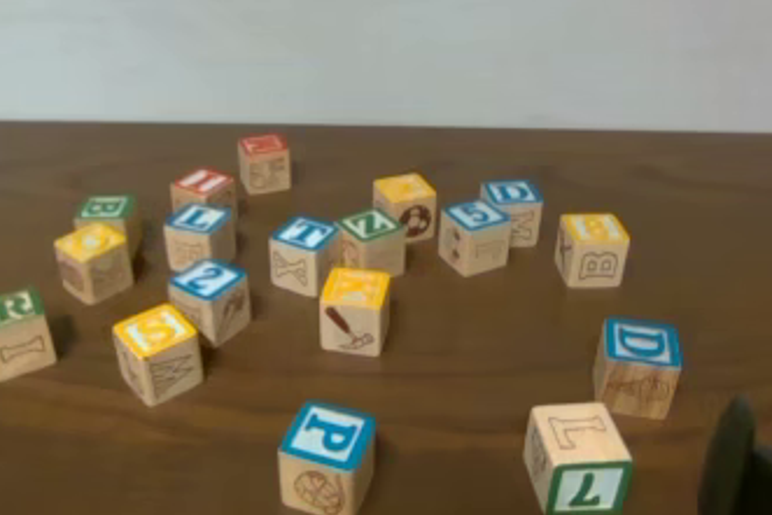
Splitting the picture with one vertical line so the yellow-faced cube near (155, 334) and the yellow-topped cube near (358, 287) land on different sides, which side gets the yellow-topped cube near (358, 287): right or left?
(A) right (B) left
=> (A) right
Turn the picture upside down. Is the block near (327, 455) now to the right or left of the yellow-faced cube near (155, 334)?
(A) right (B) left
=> (B) left
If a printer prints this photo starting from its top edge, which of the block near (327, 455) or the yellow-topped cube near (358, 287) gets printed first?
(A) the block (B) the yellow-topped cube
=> (B) the yellow-topped cube
